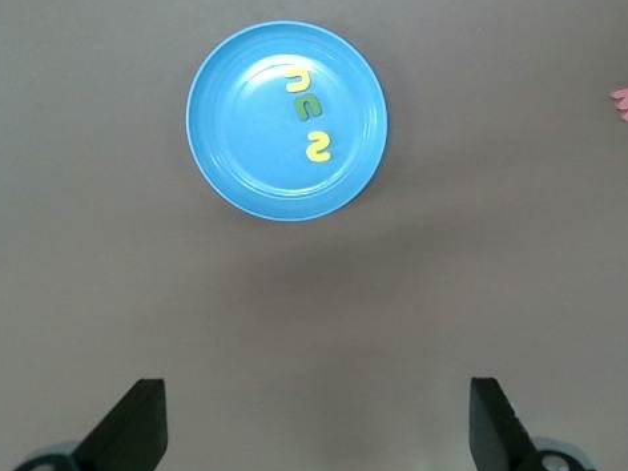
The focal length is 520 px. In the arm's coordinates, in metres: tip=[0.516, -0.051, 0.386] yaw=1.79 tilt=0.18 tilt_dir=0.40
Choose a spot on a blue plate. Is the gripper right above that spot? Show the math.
Blue plate: at (242, 135)
Going straight down, the gripper lands at: (330, 155)
Offset right in the image ≈ -0.088 m
Offset up in the image ≈ 0.023 m
Image right, in the arm's axes = (cos(yaw), sin(yaw)) = (cos(1.79), sin(1.79)) = (-0.217, 0.976)
Image up, in the arm's axes = (-sin(yaw), cos(yaw)) = (-0.976, -0.217)
Move = offset right * image right + offset up * image up = -0.088 * (-0.217, 0.976) + 0.023 * (-0.976, -0.217) = (-0.003, -0.091) m
Target = tip + move = (0.516, -0.051) + (-0.003, -0.091) = (0.513, -0.142) m
Distance to move = sqrt((-0.003)^2 + (-0.091)^2) = 0.091 m
Lined up (within 0.02 m)? 0.091 >= 0.02, so no
